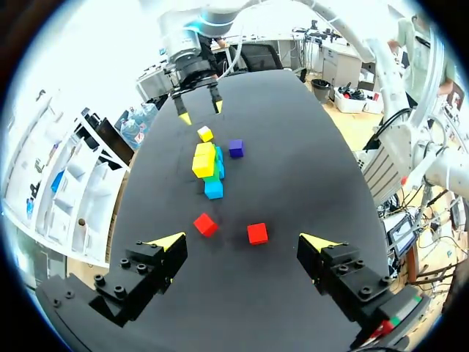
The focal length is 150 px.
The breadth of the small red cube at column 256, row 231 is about 30 mm.
